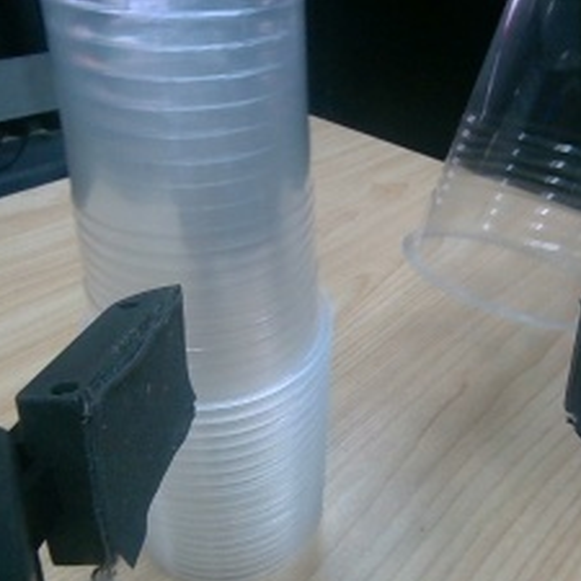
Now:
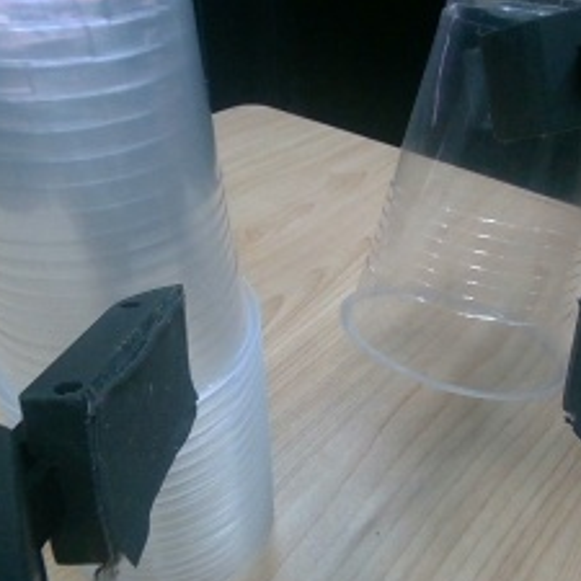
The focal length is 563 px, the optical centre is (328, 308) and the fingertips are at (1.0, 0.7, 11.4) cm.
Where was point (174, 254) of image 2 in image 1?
[268, 253]
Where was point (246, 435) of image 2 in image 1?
[307, 431]
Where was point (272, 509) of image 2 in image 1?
[321, 502]
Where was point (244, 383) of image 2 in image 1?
[310, 382]
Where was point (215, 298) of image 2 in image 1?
[297, 298]
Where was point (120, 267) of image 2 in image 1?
[216, 263]
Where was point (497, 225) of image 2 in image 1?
[544, 232]
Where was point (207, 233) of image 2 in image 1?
[297, 235]
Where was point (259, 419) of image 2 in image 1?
[322, 417]
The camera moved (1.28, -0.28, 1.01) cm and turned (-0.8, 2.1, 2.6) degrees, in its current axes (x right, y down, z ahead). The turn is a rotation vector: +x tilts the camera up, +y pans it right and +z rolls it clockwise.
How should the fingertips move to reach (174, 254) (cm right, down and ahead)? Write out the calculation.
In image 1: (268, 253)
Lens distortion: small
Without the rotation = (268, 253) rotated by (0.8, -2.1, -2.6) degrees = (244, 248)
Shift in x = 244 - 174 = 70 px
Pixels from centre = 244 - 328 = -84 px
Depth = (focal length * move right - pixels from centre * move ahead) / shift = (563 * 1.28 - (-84) * 1.01) / 70 = (720.64 - (-84.84)) / 70 = 805.48 / 70 = 11.5 cm
Right of the camera = (x - centre x) * depth / focal length = (174 - 328) * 11.5 / 563 = -3.1 cm
Down from the camera = (y - centre y) * depth / focal length = (254 - 308) * 11.5 / 563 = -1.1 cm
Offset = (right, down, depth) - fingertips = (-3.1, -1.1, 11.5) - (1.0, 0.7, 11.4) = (-4.1, -1.8, 0.1) cm
Between the fingers? maybe
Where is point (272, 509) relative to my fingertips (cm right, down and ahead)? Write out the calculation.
In image 1: (321, 502)
Lens distortion: small
Without the rotation = (321, 502) rotated by (0.8, -2.1, -2.6) degrees = (309, 494)
Shift in x = 309 - 272 = 37 px
Pixels from centre = 309 - 328 = -19 px
Depth = (focal length * move right - pixels from centre * move ahead) / shift = (563 * 1.28 - (-19) * 1.01) / 37 = (720.64 - (-19.19)) / 37 = 739.83 / 37 = 20.0 cm
Right of the camera = (x - centre x) * depth / focal length = (272 - 328) * 20.0 / 563 = -2.0 cm
Down from the camera = (y - centre y) * depth / focal length = (509 - 308) * 20.0 / 563 = 7.1 cm
Offset = (right, down, depth) - fingertips = (-2.0, 7.1, 20.0) - (1.0, 0.7, 11.4) = (-3.0, 6.4, 8.6) cm
Between the fingers? no
